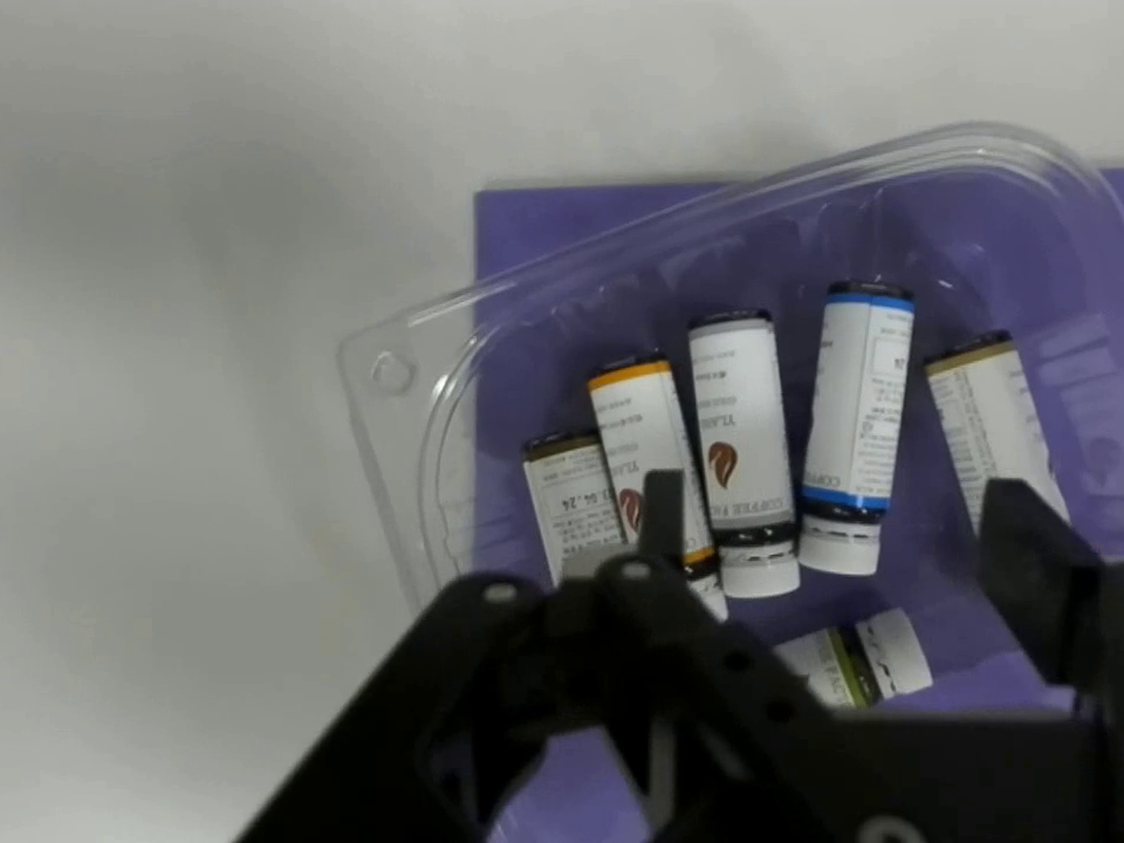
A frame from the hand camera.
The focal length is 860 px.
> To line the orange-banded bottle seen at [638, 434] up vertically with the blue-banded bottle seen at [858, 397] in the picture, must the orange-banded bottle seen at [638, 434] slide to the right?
Yes.
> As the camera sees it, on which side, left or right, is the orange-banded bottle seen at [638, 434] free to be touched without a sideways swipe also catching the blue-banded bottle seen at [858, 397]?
Left.
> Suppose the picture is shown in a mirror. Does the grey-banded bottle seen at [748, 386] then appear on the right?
No.
